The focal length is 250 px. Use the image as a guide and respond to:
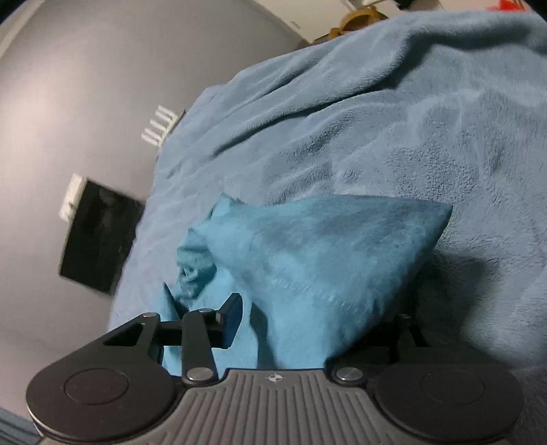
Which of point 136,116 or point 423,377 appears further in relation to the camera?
point 136,116

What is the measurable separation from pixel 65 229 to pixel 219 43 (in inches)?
87.02

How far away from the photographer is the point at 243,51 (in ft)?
6.600

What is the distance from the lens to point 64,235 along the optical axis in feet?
5.662

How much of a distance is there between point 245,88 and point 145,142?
1886 millimetres

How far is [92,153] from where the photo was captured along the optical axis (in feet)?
5.542

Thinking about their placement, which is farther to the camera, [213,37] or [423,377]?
[213,37]

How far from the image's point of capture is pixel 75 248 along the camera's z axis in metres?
1.679

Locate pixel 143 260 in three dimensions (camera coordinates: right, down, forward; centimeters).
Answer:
(-37.6, 5.2, 66.1)

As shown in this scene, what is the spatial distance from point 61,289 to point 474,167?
109.46 inches

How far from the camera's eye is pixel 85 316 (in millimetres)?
1951

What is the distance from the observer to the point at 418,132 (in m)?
0.172

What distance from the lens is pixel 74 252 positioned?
5.510 feet

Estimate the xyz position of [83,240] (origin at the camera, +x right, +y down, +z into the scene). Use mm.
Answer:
(-1612, -11, 1710)

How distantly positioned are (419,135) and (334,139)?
0.092 m

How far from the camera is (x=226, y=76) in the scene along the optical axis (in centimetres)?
203.0

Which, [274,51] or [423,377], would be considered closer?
[423,377]

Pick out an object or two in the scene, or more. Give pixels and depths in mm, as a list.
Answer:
- grey-blue fleece blanket [393, 130]: 193 mm
